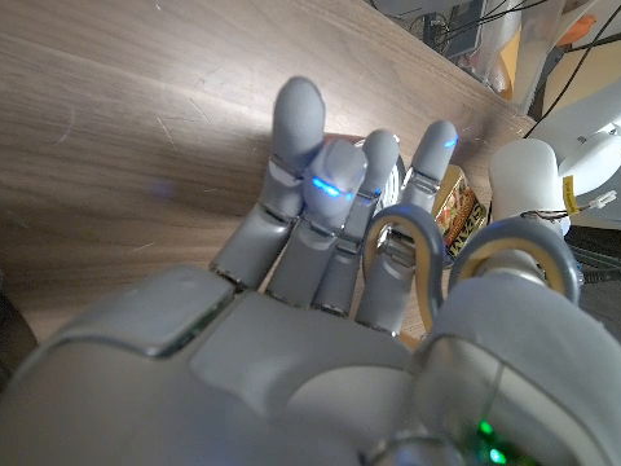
pixel (172,96)–the matchbox @ (456,212) distance (cm) = 30.7
depth at pixel (525,95) (cm) = 153.5
the matchbox @ (456,212) distance to camera (cm) = 33.7
